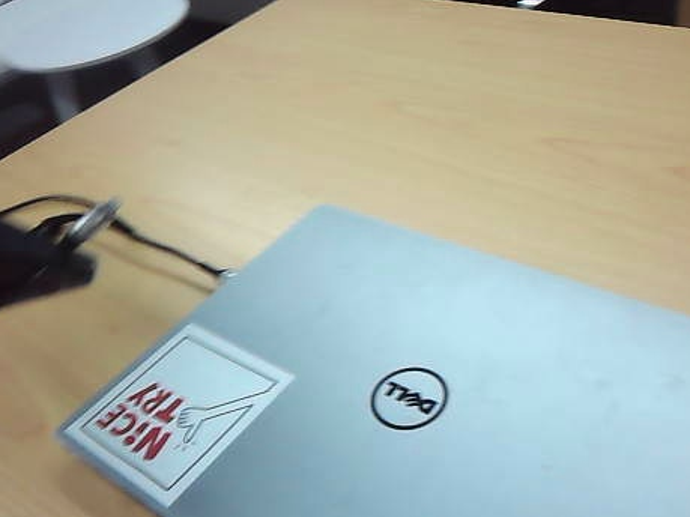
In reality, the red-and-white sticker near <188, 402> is 9.0 cm wide.
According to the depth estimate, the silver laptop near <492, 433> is 32.4 cm from the camera.
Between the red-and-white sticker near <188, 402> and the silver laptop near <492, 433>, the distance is 16.5 cm.
